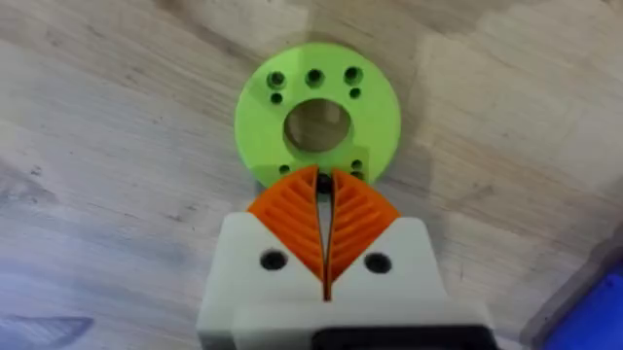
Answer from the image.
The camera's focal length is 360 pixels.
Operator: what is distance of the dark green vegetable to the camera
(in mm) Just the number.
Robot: not found
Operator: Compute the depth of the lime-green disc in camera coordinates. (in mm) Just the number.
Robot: 206
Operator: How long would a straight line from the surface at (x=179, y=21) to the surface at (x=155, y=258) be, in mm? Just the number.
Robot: 156
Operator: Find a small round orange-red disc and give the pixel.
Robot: not found
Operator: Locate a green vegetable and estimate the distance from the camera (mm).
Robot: not in view
